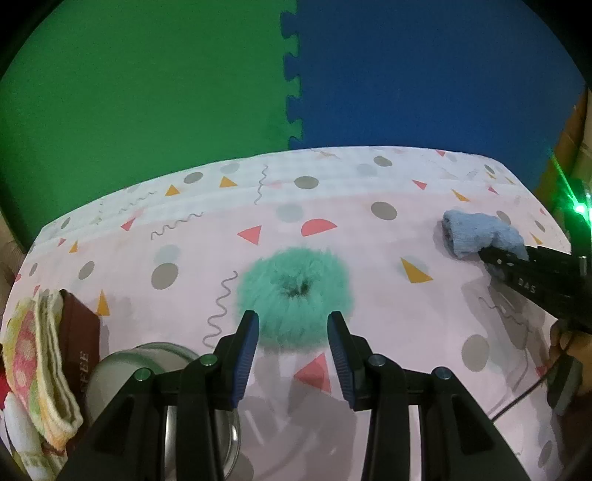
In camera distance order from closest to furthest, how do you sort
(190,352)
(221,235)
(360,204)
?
(190,352)
(221,235)
(360,204)

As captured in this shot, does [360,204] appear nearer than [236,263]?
No

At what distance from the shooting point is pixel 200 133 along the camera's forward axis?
0.299m

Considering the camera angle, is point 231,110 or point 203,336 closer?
point 203,336

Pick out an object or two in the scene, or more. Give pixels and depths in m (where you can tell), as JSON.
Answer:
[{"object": "patterned tablecloth", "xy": [370, 259], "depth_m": 0.195}, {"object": "brown box", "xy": [80, 333]}, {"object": "folded yellow-and-pink checked cloth", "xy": [37, 363]}, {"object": "glass jar", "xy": [114, 385]}, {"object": "fluffy teal scrunchie", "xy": [292, 292], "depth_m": 0.148}]

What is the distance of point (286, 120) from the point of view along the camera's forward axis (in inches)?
12.47

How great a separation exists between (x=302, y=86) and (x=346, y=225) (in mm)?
237

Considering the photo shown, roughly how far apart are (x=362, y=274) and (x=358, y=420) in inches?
4.59

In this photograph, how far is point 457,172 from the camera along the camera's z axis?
0.308m

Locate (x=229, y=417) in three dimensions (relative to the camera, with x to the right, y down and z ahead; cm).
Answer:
(-3.9, 10.2, 11.2)

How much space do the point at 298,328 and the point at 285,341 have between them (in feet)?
0.049

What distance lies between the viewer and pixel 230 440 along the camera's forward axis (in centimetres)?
10.2

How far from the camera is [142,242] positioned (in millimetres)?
224

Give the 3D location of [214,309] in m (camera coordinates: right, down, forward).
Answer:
(-0.061, 0.044, 0.169)

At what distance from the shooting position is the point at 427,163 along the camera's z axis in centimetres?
31.9

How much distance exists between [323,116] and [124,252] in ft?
1.142

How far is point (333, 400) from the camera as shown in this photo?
0.400 feet

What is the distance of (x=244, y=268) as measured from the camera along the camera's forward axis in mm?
195
